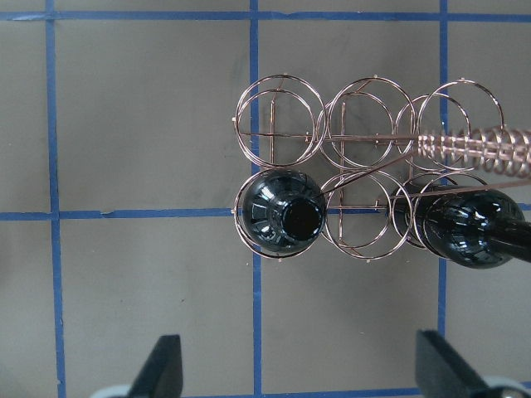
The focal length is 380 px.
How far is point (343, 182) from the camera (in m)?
0.467
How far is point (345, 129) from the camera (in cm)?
47.3
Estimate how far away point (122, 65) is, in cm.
45.6
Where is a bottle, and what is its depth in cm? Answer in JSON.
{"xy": [295, 225], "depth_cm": 22.1}
